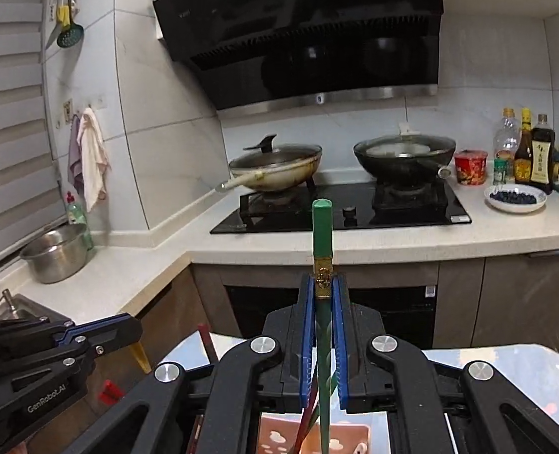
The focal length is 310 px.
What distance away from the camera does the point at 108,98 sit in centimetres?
78.4

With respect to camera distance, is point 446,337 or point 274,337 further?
point 446,337

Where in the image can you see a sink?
[8, 302]

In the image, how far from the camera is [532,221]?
24.11 inches

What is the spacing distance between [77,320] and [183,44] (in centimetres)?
88.1

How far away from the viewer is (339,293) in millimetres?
106

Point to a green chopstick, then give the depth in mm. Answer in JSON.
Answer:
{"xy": [322, 242], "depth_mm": 109}

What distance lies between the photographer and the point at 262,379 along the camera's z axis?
7.2 cm

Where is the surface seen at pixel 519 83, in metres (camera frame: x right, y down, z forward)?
(0.928, -0.562, 0.851)

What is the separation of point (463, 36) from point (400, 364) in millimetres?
1282

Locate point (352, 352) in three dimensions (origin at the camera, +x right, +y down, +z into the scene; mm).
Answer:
(18, 33, 76)

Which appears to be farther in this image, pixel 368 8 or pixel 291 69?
pixel 291 69

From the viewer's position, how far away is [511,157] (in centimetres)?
86.4

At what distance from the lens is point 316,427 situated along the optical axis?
24.0 cm

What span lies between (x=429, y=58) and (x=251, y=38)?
1.963 ft

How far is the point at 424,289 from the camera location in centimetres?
71.2

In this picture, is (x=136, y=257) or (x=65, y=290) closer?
(x=65, y=290)

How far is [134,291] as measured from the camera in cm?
68.9

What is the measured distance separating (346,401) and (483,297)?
798 mm
